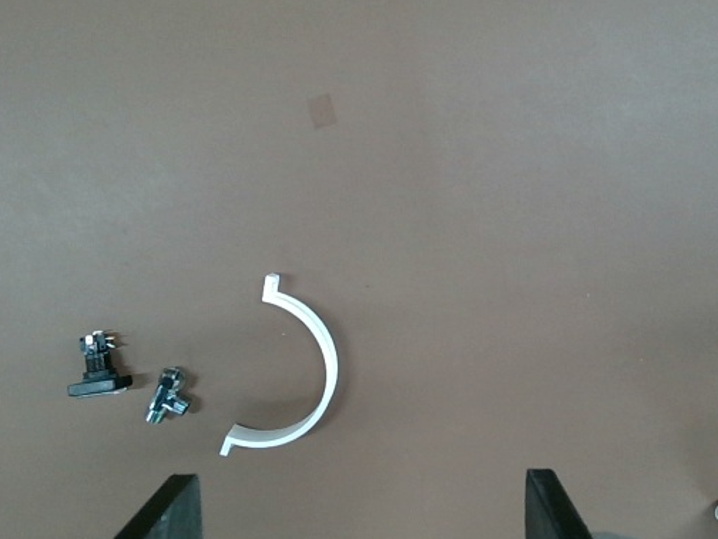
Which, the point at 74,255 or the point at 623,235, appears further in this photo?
the point at 74,255

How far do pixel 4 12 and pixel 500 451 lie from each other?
655mm

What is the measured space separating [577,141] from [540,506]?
45.3 cm

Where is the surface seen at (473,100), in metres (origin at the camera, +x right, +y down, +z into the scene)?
(0.109, -0.160, 0.517)

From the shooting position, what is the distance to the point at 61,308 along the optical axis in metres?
0.594

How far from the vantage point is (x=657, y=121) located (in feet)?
1.633

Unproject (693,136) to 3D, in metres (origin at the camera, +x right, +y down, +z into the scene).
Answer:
(0.314, -0.125, 0.495)

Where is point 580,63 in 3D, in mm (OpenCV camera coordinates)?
(207, -192, 500)

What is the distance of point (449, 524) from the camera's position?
0.572 metres

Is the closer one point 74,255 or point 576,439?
point 576,439

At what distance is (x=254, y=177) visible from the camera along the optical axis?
0.552 m

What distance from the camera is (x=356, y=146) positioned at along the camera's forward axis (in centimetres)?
53.6

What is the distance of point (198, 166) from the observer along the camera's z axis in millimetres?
557

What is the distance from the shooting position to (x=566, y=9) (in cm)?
49.6

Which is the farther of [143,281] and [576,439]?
[143,281]

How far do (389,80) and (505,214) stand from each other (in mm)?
169

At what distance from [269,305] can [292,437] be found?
0.443 feet

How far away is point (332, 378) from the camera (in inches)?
21.79

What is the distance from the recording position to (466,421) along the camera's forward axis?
55.5 cm

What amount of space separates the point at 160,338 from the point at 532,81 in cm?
44.9

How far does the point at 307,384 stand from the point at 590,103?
15.37 inches
